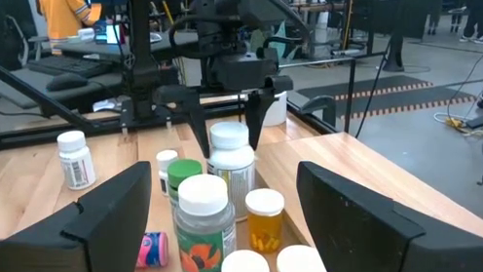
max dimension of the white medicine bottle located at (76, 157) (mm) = 101
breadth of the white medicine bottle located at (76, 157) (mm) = 48
